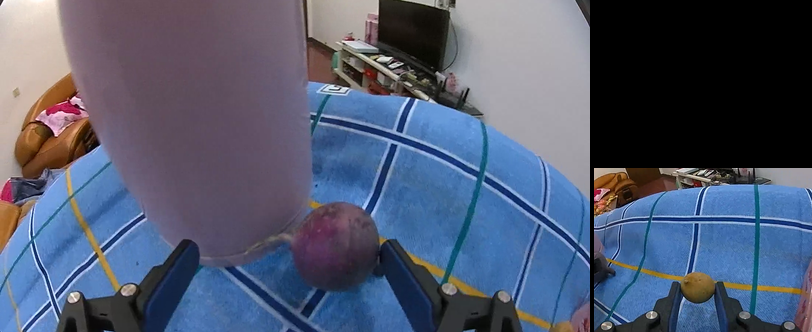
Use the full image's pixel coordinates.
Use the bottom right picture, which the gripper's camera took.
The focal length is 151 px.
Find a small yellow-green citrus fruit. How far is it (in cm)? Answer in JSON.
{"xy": [698, 287], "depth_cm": 10.7}
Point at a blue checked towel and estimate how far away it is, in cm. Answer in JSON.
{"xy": [731, 245], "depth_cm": 17.7}
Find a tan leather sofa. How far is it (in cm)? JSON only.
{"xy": [609, 186], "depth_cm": 289.3}
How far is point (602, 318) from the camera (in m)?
0.153
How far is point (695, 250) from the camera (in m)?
0.190
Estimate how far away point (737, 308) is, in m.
0.084
